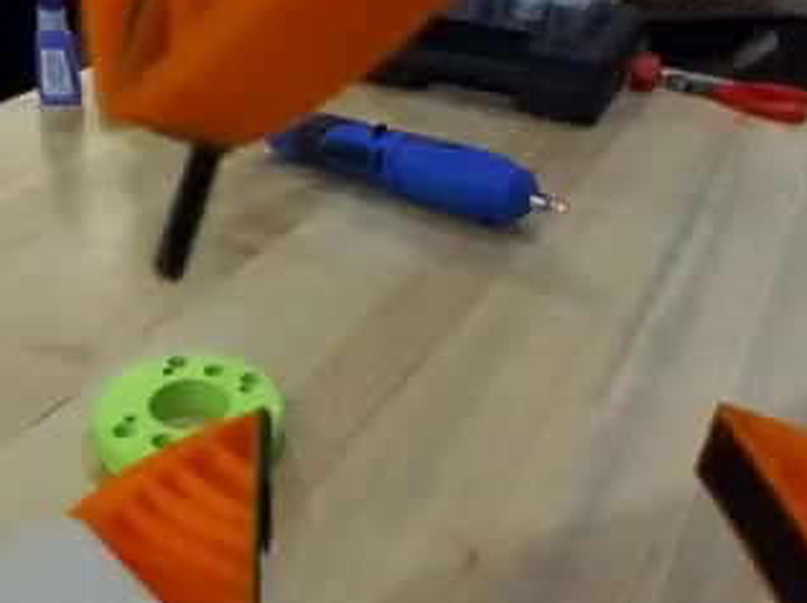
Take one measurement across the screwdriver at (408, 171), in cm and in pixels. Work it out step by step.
Actual size ≈ 4.4 cm
Endpoints: (401, 200), (419, 136)
Apparent size = sqrt((419 - 401)^2 + (200 - 136)^2) = 66 px
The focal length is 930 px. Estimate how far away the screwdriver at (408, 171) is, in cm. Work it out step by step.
Depth = focal length * actual size / apparent size = 930 * 4.4 / 66 = 62.0 cm
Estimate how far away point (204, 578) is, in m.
0.154
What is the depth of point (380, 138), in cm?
64.3
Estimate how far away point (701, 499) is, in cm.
42.0
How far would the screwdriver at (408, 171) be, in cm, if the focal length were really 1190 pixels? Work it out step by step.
Depth = focal length * actual size / apparent size = 1190 * 4.4 / 66 = 79.3 cm
